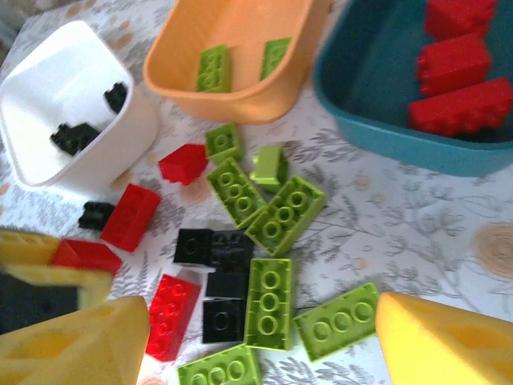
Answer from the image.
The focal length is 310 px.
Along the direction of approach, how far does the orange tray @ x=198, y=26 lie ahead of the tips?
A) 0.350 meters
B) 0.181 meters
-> A)
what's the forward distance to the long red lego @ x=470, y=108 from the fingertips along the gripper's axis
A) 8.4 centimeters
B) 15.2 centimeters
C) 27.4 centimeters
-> B)
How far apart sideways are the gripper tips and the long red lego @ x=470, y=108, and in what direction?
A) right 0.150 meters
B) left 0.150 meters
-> A)
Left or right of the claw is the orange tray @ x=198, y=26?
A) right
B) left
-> B)
